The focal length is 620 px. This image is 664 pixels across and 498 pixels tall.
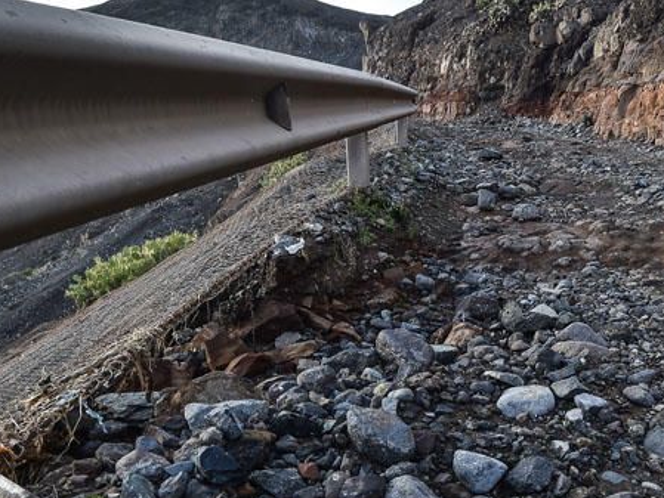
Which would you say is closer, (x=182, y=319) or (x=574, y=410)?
(x=574, y=410)

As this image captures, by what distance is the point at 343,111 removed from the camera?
3960 mm

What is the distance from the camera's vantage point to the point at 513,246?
4318mm

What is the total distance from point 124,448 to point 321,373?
74cm

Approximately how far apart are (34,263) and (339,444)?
59.9 ft

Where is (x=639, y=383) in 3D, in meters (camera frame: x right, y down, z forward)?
(1.25, 0.55, 2.30)

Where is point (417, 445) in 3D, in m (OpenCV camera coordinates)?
(0.28, 0.64, 1.99)

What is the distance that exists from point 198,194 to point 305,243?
14055mm

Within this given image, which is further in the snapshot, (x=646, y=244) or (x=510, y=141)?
(x=510, y=141)

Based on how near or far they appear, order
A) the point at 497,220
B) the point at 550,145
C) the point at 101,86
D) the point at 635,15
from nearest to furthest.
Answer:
the point at 101,86 → the point at 497,220 → the point at 550,145 → the point at 635,15

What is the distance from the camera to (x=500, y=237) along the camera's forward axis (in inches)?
180

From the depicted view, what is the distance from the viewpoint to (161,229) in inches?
621

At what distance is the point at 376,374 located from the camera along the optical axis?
252cm

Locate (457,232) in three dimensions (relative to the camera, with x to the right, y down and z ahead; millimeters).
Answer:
(998, -127, 4835)

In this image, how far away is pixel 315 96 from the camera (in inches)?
134

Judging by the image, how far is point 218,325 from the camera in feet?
9.83

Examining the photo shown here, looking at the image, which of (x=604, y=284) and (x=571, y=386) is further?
(x=604, y=284)

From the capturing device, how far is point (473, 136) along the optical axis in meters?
11.3

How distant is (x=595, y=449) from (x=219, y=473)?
3.84ft

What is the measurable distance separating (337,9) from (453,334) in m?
54.2

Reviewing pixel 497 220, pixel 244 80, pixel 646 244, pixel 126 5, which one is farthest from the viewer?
pixel 126 5

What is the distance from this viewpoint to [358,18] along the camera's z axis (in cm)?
5283

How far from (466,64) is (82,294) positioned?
50.8ft
